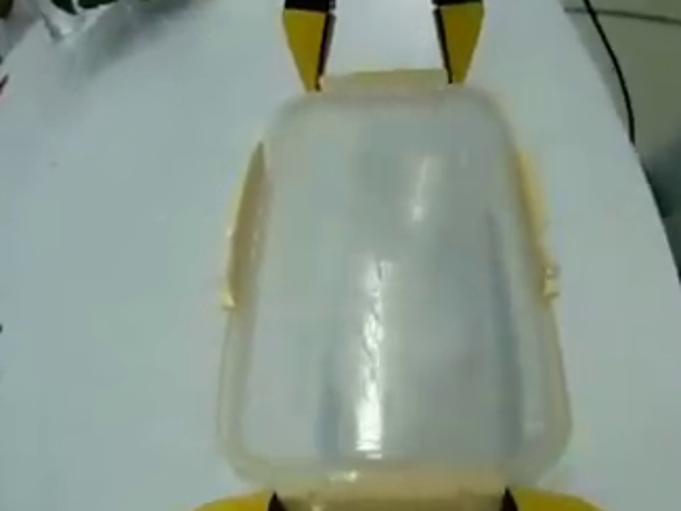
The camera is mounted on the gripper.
[request] Depth-wise, which is further back, pixel (225, 472) or pixel (596, 32)?
[reply] pixel (596, 32)
[request] How far from the camera would you say pixel (501, 296) is in meters? Round it. Just the number.
[reply] 0.20
[request] What is the distance between the camera and pixel (577, 65) in meters? Round it. Just the number.
[reply] 0.35
[request] Tell which is farther away: pixel (145, 273) or pixel (86, 495).
[reply] pixel (145, 273)
[request] How far from the camera would you say pixel (72, 426) is in meters? Round it. Just the number.
[reply] 0.28
[request] Now find how far pixel (225, 472) is from pixel (145, 273). Give it in meters. Round it. Just the number.
[reply] 0.17
[request] dist pixel (577, 65) to pixel (72, 426) in meters? Round it. Just the number.
[reply] 0.54
